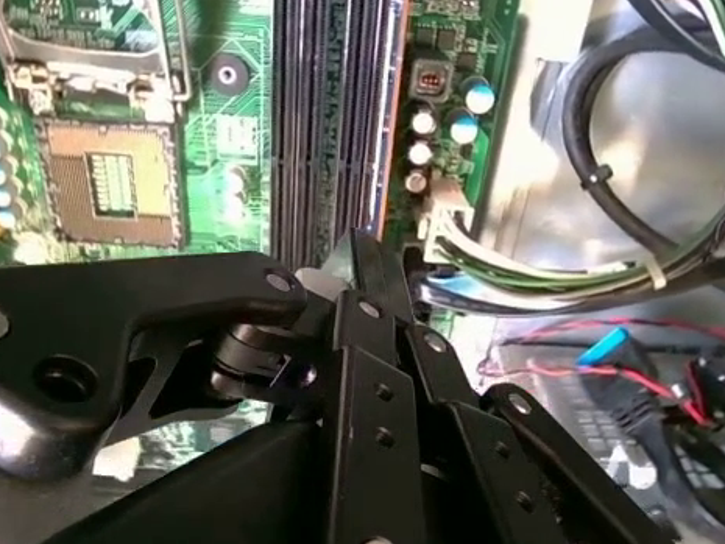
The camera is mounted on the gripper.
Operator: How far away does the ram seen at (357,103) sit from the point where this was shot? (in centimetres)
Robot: 18.0 centimetres.
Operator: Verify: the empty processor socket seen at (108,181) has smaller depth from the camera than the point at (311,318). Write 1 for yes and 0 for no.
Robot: 0
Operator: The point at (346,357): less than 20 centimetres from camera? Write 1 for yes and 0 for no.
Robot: 1
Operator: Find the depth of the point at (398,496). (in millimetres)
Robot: 72 millimetres.
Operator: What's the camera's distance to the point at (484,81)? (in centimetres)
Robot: 17.9 centimetres.
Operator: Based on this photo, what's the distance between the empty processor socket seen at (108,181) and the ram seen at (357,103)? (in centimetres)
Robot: 8.4 centimetres.
